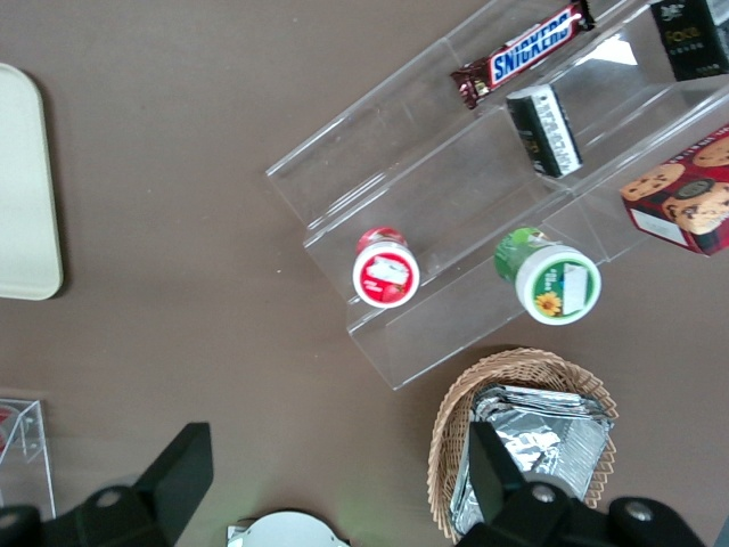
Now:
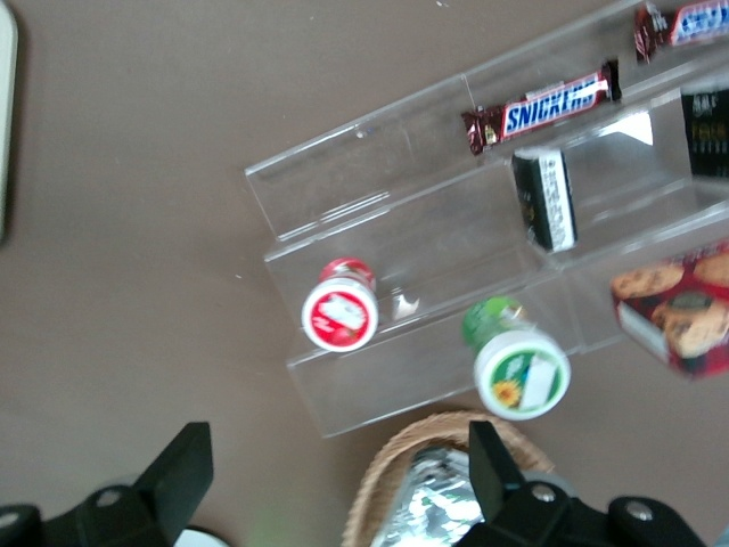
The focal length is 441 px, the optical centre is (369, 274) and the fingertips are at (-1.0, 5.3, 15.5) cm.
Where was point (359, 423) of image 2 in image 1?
[422, 370]
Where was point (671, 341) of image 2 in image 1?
[684, 223]
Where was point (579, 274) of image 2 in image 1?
[590, 192]
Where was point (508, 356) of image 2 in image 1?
[543, 269]
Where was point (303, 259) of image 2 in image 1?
[337, 238]
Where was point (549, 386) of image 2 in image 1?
[584, 289]
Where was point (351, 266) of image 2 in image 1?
[383, 233]
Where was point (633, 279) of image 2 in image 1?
[640, 182]
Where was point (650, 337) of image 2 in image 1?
[666, 226]
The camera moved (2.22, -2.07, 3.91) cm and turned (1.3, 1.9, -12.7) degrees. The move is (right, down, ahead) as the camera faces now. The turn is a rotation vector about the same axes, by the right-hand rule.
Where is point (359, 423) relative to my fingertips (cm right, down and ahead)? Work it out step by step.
Same point in image 1: (422, 370)
Lens distortion: small
Corrected for the turn = (422, 370) rotated by (-1.3, -1.9, 12.7) degrees = (384, 388)
Parallax in y = 388 − 423 = -35 px
Pixels from centre = 388 − 274 = 114 px
Depth = (focal length × move down − pixels from centre × move ahead) / parallax = (441 × (-2.07) − 114 × 3.91) / (-35) = (-912.87 − 445.74) / (-35) = -1358.61 / (-35) = 38.8 cm
Right of the camera = (x − centre x) × depth / focal length = (359 − 369) × 38.8 / 441 = -0.9 cm
Down from the camera = (y − centre y) × depth / focal length = (423 − 274) × 38.8 / 441 = 13.1 cm
From the fingertips = (right, down, depth) − fingertips = (-0.9, 13.1, 38.8) − (-1.0, 5.3, 15.5) = (0.1, 7.8, 23.3) cm
Would closing now pinch that exact spot? no
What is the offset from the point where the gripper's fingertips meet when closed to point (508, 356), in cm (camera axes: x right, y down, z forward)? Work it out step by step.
Same point in image 1: (543, 269)
Lens distortion: small
Corrected for the turn = (543, 269) rotated by (-1.3, -1.9, 12.7) degrees = (522, 315)
Parallax in y = 315 − 356 = -41 px
Pixels from centre = 315 − 274 = 41 px
Depth = (focal length × move down − pixels from centre × move ahead) / parallax = (441 × (-2.07) − 41 × 3.91) / (-41) = (-912.87 − 160.31) / (-41) = -1073.18 / (-41) = 26.2 cm
Right of the camera = (x − centre x) × depth / focal length = (508 − 369) × 26.2 / 441 = 8.3 cm
Down from the camera = (y − centre y) × depth / focal length = (356 − 274) × 26.2 / 441 = 4.9 cm
From the fingertips = (right, down, depth) − fingertips = (8.3, 4.9, 26.2) − (-1.0, 5.3, 15.5) = (9.3, -0.4, 10.7) cm
Would closing now pinch that exact spot? no
